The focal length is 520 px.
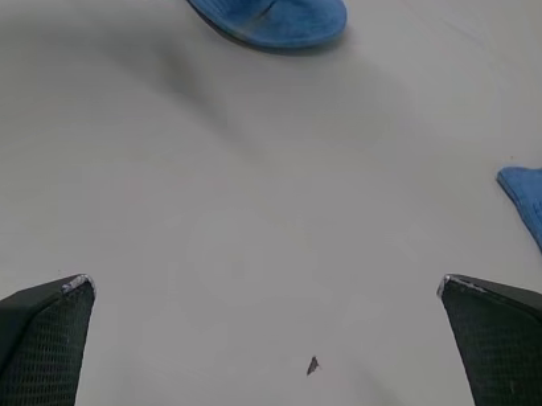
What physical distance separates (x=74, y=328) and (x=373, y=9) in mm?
297

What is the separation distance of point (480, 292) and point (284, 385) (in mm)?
89

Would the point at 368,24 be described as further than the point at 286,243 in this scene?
Yes

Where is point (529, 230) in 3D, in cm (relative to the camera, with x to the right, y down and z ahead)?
(10.9, 1.2, 22.6)

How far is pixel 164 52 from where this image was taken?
27.0cm

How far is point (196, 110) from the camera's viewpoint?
0.799 ft

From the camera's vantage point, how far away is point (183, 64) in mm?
265

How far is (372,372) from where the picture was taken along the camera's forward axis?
16.9cm

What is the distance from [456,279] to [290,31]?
0.729ft

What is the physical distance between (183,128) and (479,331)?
0.171 metres

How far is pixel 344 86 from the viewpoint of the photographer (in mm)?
274

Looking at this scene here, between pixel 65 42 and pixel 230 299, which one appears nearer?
pixel 230 299

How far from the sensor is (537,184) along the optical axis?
24.0cm

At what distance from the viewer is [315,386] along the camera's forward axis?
0.536ft

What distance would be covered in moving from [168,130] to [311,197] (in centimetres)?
7.1

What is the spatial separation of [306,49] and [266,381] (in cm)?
19.3

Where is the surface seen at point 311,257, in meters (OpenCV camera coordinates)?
(0.015, 0.021, 0.198)

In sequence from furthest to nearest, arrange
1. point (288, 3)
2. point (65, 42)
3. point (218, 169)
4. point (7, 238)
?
point (288, 3) → point (65, 42) → point (218, 169) → point (7, 238)

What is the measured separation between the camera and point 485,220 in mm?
226

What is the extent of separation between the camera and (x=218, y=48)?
28.0cm

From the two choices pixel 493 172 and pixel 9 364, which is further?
pixel 493 172

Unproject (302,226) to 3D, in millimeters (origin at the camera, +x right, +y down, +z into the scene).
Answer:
(12, 10, 207)

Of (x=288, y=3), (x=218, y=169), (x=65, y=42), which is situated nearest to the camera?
(x=218, y=169)
